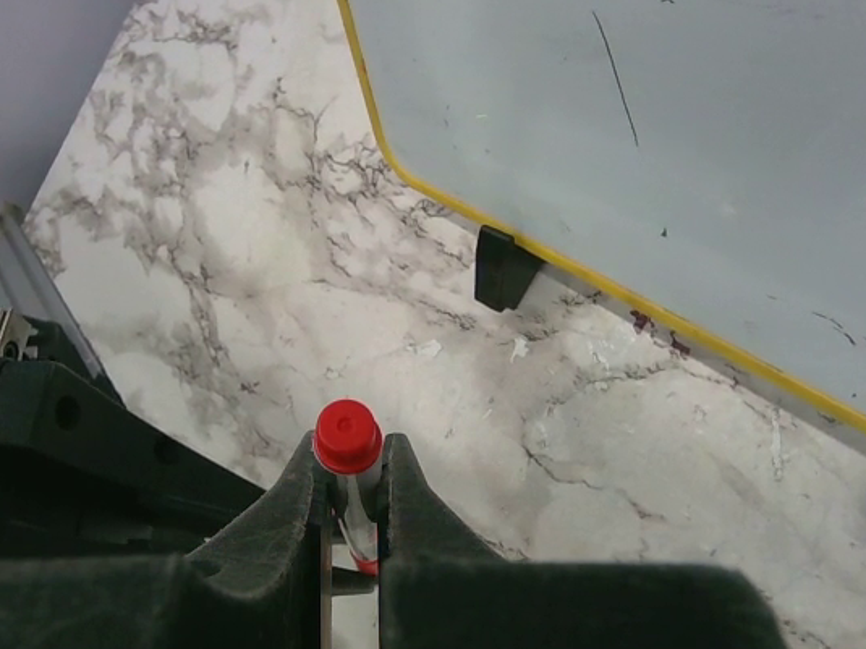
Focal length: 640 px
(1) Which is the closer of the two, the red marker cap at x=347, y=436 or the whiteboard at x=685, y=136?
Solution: red marker cap
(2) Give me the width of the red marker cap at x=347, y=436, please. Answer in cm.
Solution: 1.1
